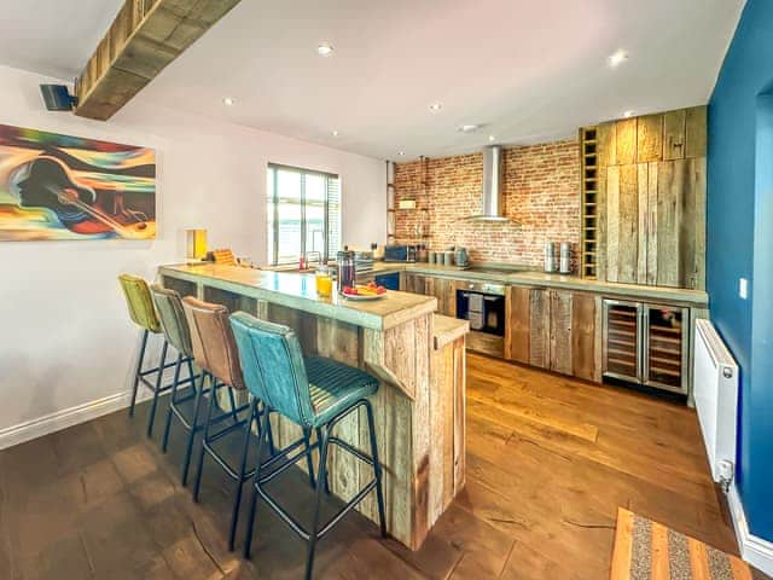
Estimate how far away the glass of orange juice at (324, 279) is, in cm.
185.8
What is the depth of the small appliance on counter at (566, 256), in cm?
435.5
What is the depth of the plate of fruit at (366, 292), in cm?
175.5
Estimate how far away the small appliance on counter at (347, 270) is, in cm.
184.3
